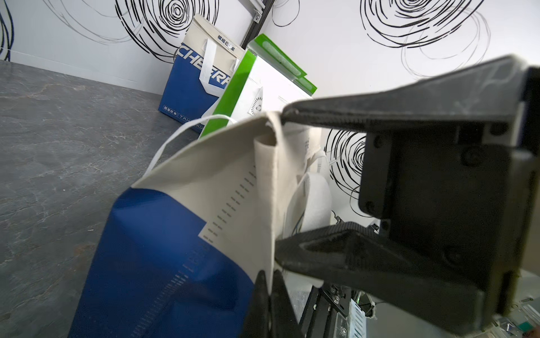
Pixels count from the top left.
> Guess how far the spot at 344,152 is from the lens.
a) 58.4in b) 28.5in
b
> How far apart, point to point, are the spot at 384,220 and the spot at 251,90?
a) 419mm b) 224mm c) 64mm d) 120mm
b
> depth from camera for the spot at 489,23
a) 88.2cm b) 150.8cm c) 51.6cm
c
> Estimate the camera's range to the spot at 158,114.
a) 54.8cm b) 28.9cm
a
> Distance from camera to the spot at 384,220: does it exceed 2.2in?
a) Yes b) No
a
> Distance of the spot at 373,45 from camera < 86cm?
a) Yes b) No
a
